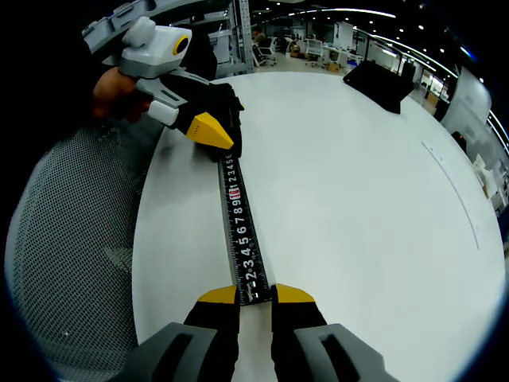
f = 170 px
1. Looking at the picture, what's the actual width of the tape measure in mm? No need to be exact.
Best guess: 24 mm.
